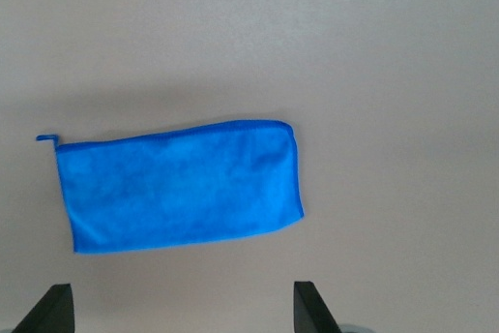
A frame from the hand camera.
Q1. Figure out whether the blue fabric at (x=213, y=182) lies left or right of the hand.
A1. right

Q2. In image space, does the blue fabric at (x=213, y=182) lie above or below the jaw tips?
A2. above

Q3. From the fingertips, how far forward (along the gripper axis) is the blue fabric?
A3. about 298 millimeters

